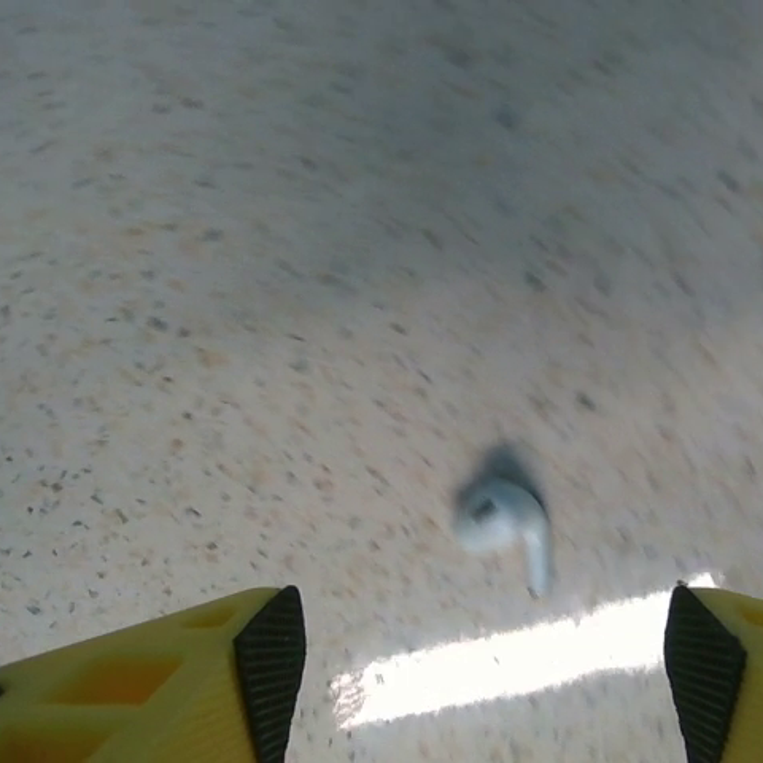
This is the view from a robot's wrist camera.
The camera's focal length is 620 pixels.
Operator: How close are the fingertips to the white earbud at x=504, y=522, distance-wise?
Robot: 2.1 inches
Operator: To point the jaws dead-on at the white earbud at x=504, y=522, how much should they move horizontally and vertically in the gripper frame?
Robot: right by 0.2 inches / down by 0.8 inches
